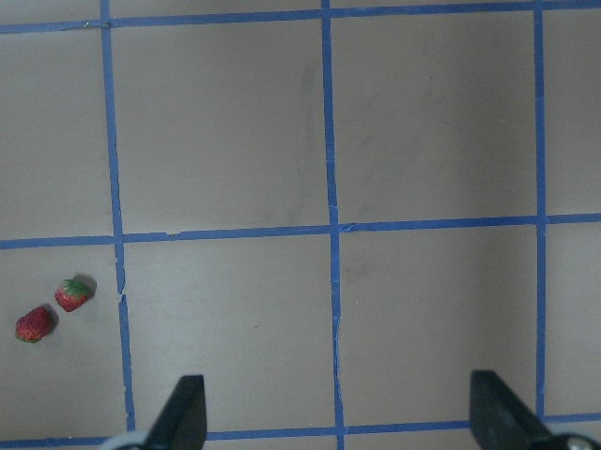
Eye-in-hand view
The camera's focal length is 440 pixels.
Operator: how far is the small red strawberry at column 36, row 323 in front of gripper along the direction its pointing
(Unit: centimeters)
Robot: 30.3
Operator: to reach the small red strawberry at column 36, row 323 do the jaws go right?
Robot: no
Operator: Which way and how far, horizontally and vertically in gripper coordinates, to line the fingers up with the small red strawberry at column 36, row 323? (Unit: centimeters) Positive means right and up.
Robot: (-30.5, -8.1)
